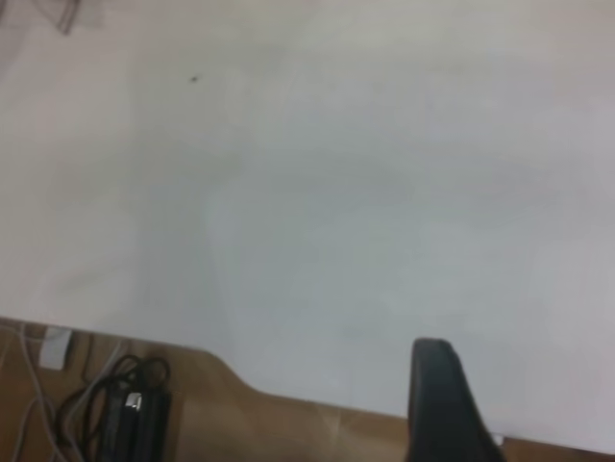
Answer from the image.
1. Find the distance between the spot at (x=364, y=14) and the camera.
Approximately 54.1 centimeters
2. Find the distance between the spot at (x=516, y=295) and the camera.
Approximately 44.4 centimeters
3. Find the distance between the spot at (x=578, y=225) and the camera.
Approximately 45.4 centimeters
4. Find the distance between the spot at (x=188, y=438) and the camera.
Approximately 146.6 centimeters
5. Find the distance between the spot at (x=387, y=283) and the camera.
Approximately 46.0 centimeters
